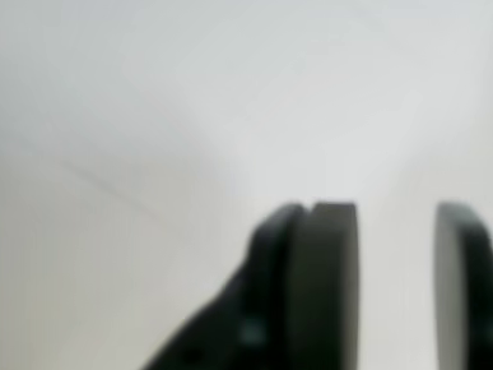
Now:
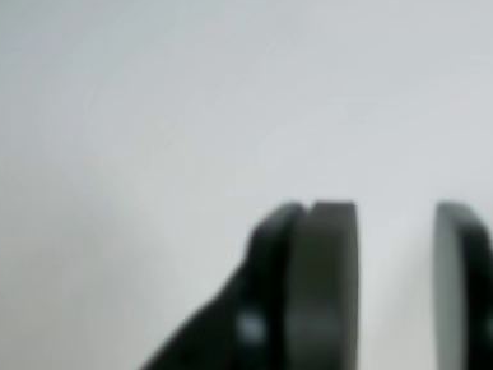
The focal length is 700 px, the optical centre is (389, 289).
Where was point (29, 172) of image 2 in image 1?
out of view
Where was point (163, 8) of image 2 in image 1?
out of view
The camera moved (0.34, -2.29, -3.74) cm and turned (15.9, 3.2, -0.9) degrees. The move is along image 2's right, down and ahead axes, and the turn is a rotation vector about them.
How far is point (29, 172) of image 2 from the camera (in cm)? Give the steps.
Match in image 1: out of view, so can't triangulate
Depth by eye ≈ 26.9 cm
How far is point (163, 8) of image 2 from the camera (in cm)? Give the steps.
Match in image 1: out of view, so can't triangulate
Depth by eye ≈ 30.1 cm
